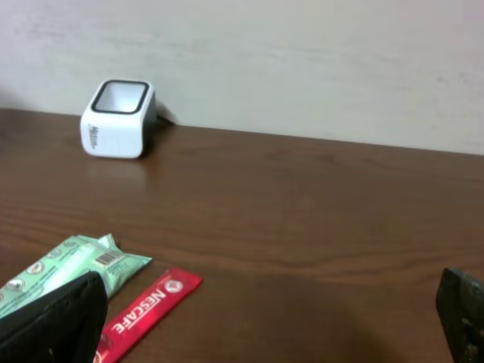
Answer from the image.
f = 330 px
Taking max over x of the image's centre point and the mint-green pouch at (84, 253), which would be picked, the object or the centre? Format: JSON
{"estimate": "the centre"}
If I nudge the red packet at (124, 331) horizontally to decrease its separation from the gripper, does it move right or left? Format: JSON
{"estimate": "right"}
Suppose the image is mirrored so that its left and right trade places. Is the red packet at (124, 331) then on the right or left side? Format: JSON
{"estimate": "right"}
